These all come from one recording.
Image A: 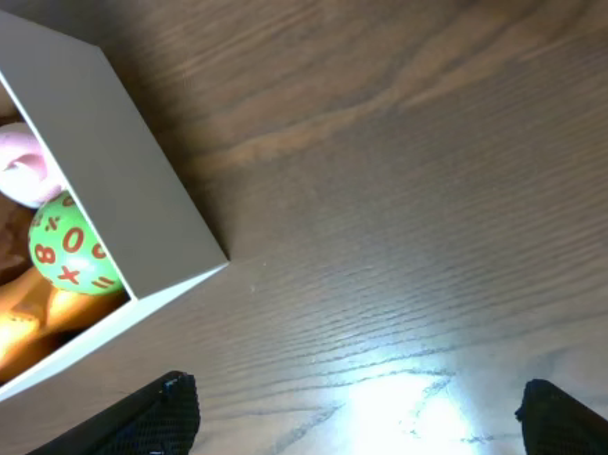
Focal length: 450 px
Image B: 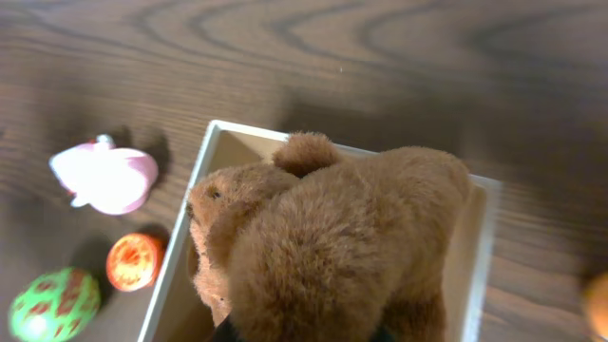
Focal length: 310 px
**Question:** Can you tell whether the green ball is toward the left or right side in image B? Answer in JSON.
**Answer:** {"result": "left"}

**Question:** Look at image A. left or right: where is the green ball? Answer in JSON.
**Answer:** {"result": "left"}

